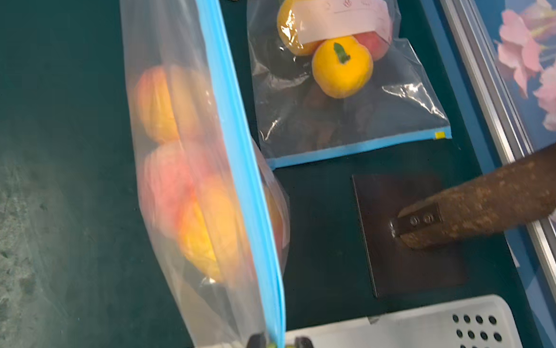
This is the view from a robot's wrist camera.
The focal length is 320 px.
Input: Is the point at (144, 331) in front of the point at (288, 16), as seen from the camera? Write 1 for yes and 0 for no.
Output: 1
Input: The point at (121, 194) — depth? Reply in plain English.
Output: The depth is 332 millimeters.
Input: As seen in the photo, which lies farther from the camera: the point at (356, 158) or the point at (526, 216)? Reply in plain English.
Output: The point at (356, 158), it's more distant.
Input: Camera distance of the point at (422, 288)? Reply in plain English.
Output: About 403 millimeters from the camera.
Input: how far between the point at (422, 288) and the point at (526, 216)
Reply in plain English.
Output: Estimated: 162 millimeters.
